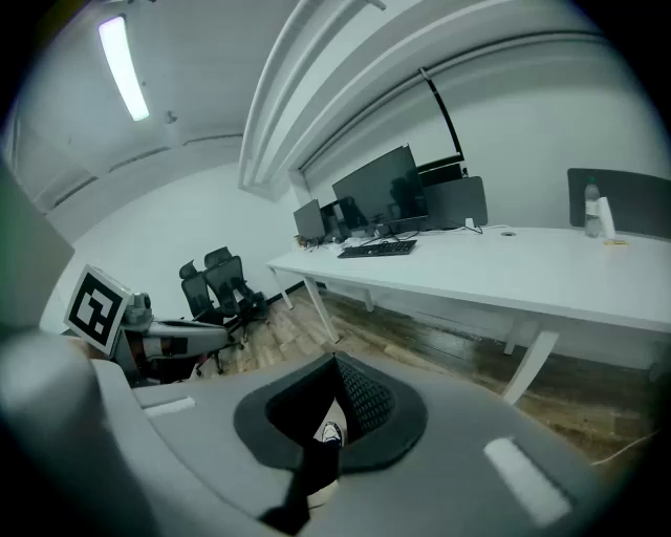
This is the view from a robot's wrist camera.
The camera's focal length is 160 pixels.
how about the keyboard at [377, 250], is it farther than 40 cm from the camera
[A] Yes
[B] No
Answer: A
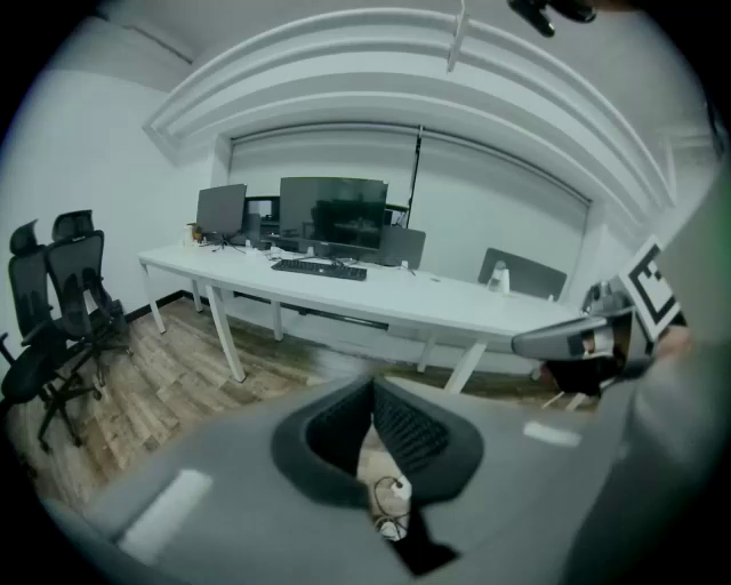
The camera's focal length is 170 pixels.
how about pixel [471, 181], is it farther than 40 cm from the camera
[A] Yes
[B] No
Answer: A
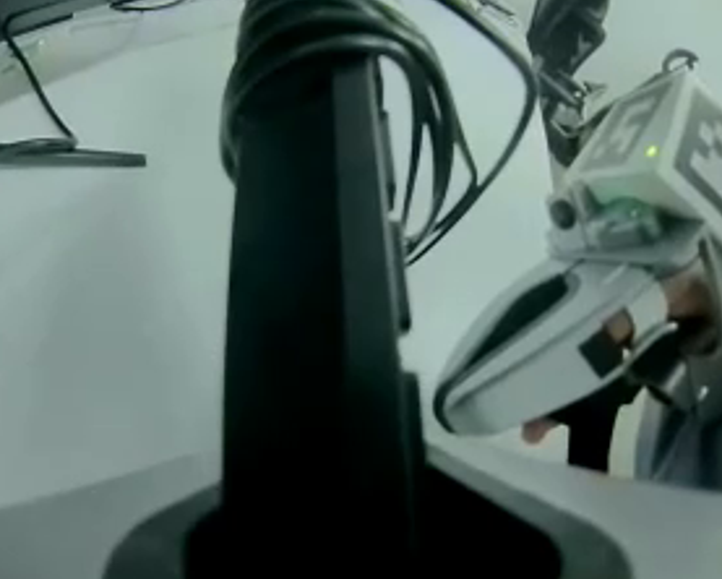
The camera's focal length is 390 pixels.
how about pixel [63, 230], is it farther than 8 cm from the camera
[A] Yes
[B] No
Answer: A
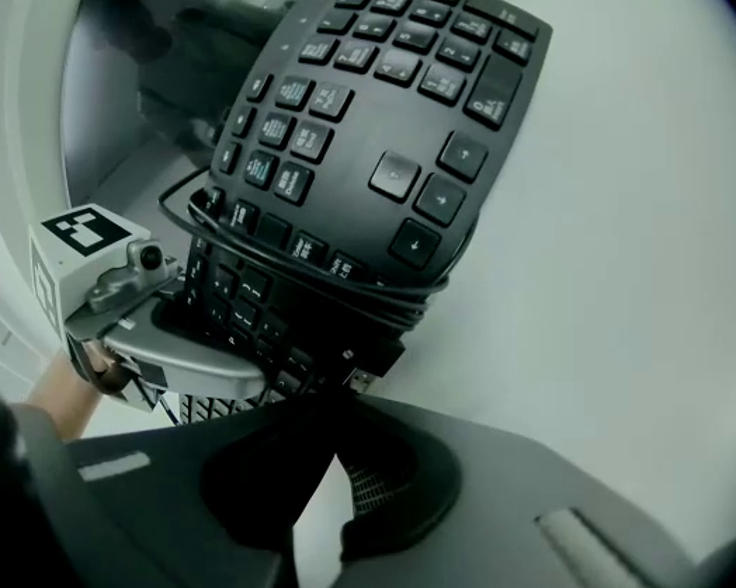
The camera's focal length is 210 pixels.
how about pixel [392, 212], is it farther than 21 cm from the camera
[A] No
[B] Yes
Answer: A
